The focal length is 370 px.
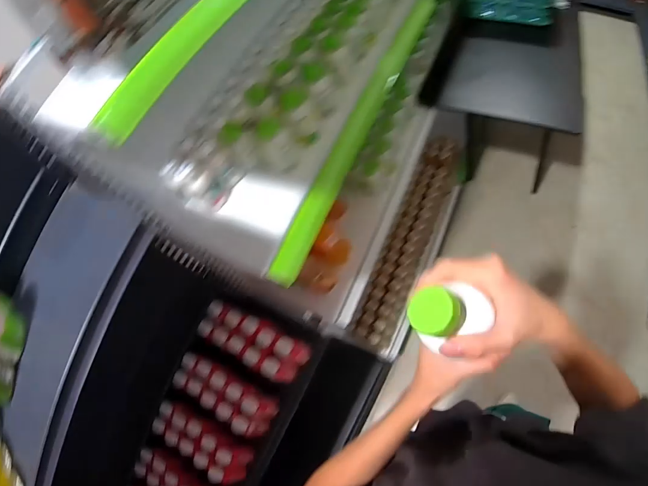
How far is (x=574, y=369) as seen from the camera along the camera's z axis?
314 millimetres

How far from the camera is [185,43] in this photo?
1.158 feet

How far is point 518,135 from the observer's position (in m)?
1.676

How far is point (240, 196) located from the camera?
3.542ft

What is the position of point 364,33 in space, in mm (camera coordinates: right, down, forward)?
(90, -504, 787)

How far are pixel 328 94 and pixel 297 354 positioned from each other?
2.054 feet

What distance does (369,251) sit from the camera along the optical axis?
41.96 inches

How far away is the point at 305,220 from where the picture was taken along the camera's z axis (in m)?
0.710

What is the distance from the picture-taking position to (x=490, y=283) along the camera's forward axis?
306 mm

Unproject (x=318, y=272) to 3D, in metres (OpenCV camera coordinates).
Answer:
(-0.013, 0.074, 0.943)

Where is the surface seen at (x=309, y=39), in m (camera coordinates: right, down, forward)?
(-0.043, -0.477, 0.781)

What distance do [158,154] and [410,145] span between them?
79.0cm

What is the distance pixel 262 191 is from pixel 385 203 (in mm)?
368

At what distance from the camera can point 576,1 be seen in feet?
3.754

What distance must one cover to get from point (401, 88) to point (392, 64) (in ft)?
1.133

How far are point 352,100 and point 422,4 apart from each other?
1.399ft

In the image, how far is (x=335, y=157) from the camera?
2.467 feet

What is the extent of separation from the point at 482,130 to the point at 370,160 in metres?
1.031
